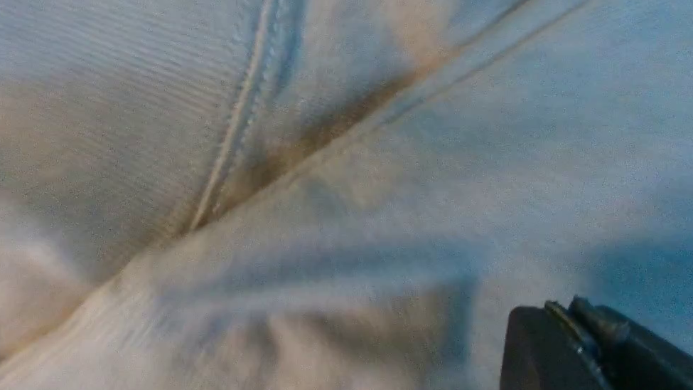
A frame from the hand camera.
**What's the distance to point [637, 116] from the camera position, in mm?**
139

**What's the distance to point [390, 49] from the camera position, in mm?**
125

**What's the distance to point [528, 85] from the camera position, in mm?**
133

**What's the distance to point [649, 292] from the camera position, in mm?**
155

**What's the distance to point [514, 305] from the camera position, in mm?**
152

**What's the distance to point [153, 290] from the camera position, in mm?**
133

